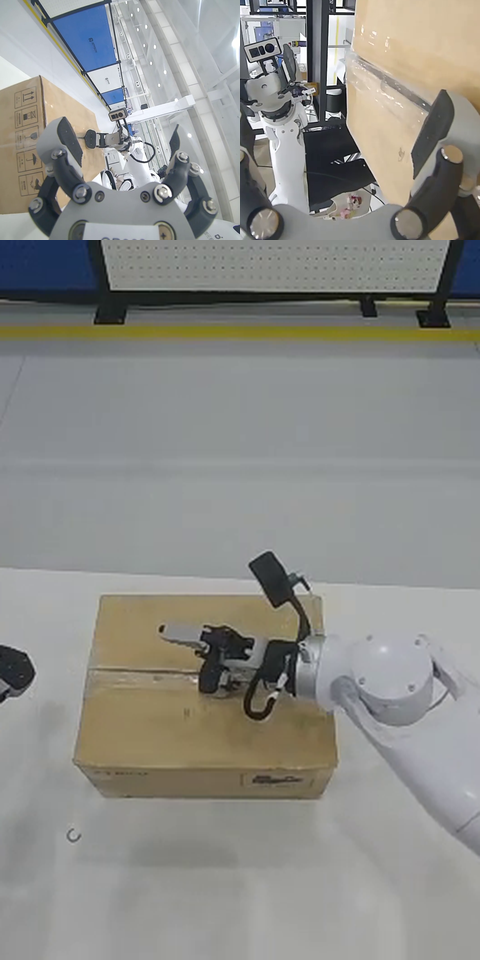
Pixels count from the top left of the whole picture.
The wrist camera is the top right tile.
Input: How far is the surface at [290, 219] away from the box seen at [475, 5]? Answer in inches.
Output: 4.5 inches
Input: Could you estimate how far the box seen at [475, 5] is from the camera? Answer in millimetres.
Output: 84 millimetres
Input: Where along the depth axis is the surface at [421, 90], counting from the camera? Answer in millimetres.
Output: 129 millimetres
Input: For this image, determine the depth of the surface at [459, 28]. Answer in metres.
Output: 0.095 metres
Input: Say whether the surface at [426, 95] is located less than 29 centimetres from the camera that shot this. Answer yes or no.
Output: yes
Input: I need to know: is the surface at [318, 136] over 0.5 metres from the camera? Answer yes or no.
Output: yes
